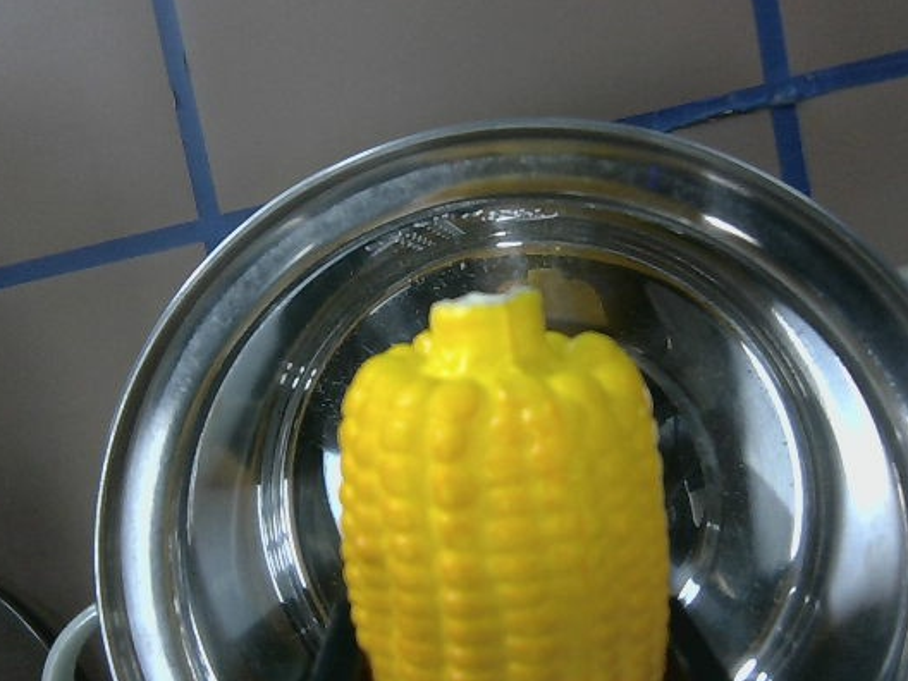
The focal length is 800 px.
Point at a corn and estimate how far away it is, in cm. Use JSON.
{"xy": [506, 549], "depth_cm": 11.7}
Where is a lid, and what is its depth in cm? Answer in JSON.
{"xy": [824, 420], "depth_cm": 23.0}
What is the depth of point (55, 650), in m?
0.256
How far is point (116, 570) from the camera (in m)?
0.231
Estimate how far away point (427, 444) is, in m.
0.117
